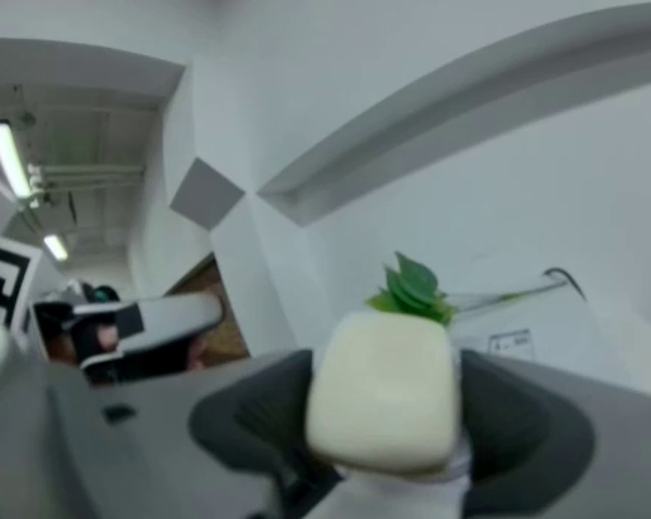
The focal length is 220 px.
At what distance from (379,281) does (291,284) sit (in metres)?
0.304

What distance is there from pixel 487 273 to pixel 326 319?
0.586 m

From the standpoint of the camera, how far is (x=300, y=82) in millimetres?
555

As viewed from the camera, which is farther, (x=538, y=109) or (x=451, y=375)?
(x=538, y=109)

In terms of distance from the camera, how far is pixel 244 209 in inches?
31.23

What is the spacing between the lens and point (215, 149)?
706 mm

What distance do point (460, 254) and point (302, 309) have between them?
547mm

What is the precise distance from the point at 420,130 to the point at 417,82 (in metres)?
0.173

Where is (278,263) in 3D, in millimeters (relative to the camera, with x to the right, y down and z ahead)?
(-161, 13, 783)

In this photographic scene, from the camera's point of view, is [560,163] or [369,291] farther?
[369,291]

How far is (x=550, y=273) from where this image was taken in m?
0.251

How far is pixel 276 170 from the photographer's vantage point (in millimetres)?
676

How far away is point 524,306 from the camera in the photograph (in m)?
0.216

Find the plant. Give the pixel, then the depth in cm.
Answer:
[411,285], 27.3 cm

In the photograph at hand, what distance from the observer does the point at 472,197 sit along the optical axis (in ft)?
1.563

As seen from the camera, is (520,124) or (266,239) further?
(266,239)

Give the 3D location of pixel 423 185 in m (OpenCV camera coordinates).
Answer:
(0.264, -0.206, 0.557)

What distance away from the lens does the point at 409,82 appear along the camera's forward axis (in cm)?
36.9
